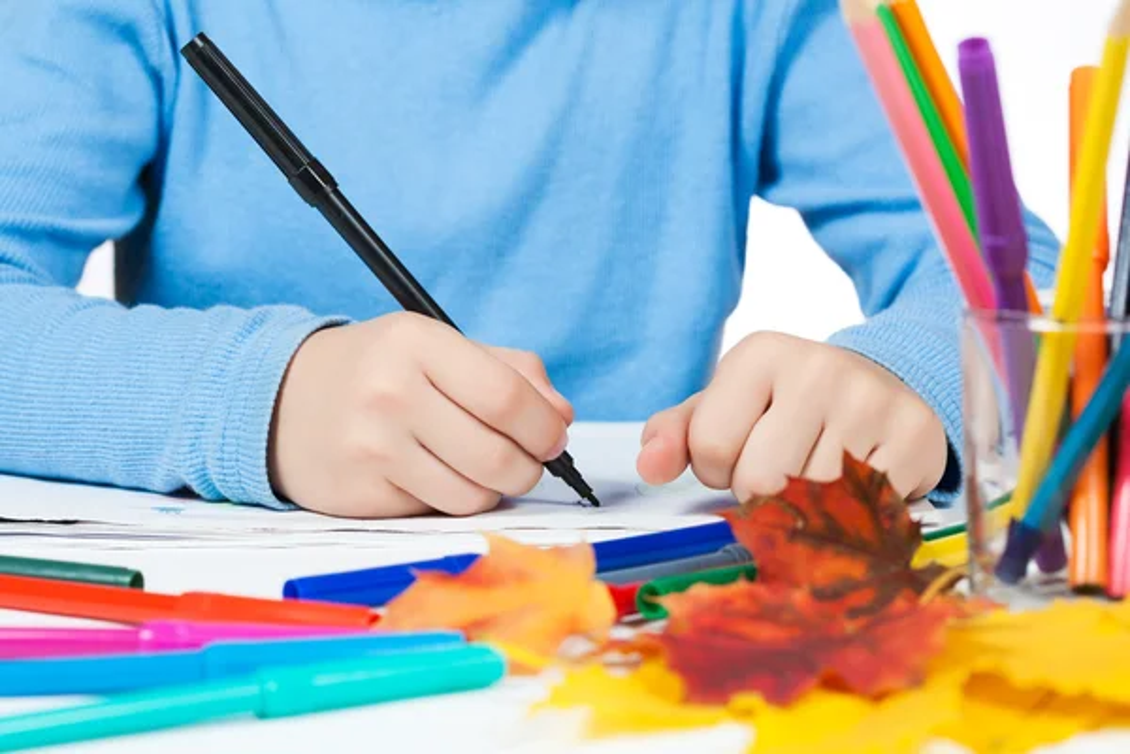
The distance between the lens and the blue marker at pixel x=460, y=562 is 505mm.
